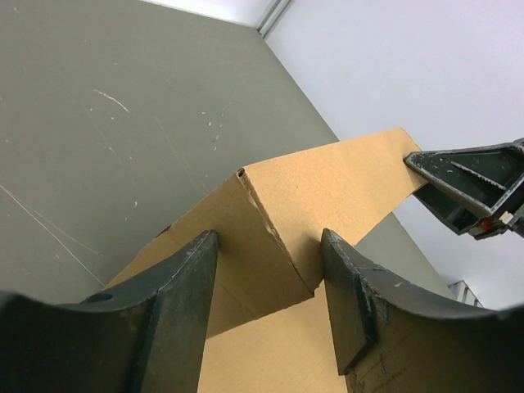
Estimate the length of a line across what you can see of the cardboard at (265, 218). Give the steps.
True size ≈ 5.9 cm
Endpoints: (231, 177), (319, 283)
Apparent size = √((319 - 231)² + (283 - 177)²) = 138 px
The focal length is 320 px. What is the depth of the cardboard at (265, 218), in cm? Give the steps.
Depth = focal length · true size / apparent size = 320 · 5.9 / 138 = 13.7 cm
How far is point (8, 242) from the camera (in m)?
0.225
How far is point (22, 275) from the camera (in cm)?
22.0
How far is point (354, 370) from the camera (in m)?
0.091
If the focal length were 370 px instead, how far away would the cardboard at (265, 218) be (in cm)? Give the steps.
Depth = focal length · true size / apparent size = 370 · 5.9 / 138 = 15.8 cm
